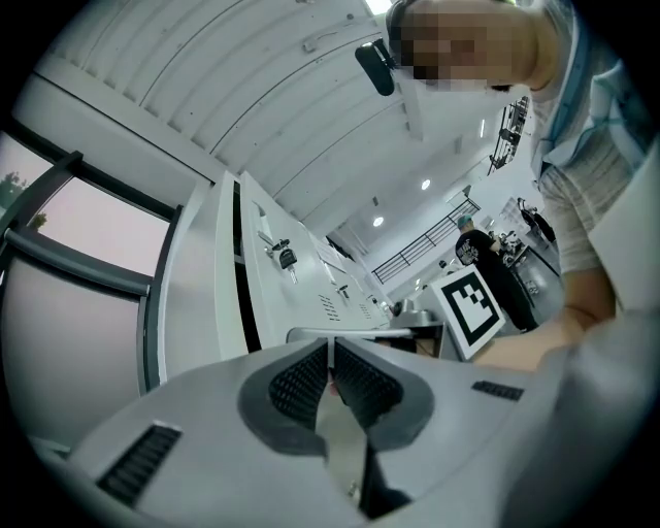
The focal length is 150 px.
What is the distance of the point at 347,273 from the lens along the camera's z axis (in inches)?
27.56

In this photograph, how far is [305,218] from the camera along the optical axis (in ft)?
6.247

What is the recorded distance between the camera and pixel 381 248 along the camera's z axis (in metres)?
6.547

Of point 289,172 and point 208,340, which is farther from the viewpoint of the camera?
point 289,172

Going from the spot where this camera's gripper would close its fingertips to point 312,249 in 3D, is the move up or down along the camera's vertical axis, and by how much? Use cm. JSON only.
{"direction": "up", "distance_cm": 10.6}

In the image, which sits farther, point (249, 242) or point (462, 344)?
point (249, 242)

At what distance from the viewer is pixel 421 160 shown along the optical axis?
5.130 ft

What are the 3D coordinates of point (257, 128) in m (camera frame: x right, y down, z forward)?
(-0.572, -1.079, 0.927)

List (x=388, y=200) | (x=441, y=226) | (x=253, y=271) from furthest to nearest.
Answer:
(x=441, y=226) → (x=388, y=200) → (x=253, y=271)

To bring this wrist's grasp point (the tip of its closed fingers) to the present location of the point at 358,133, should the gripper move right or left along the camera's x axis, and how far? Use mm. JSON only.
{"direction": "right", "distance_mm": 275}

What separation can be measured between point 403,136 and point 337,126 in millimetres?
868

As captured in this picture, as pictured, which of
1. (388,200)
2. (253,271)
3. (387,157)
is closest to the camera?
(253,271)

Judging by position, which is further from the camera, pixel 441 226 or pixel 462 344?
pixel 441 226

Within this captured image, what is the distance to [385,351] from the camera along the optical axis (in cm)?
8.3

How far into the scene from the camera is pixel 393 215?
18.552 feet

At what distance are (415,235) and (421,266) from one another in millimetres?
1323

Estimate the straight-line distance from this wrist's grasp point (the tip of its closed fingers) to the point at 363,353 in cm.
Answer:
3.0

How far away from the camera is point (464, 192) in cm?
516.6

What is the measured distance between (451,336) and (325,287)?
0.320 meters

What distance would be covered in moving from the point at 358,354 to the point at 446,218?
7642 millimetres

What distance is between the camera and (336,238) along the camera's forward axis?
17.769ft

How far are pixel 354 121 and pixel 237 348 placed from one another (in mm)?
1788

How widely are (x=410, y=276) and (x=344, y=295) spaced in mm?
6400

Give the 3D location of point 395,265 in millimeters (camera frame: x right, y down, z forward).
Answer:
(2781, 36, 6300)

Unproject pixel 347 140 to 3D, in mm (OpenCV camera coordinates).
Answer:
(170, -1229, 1296)

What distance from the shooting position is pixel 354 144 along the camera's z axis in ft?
4.444

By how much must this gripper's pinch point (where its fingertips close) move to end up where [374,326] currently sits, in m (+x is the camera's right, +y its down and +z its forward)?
(0.157, 0.174, 0.428)
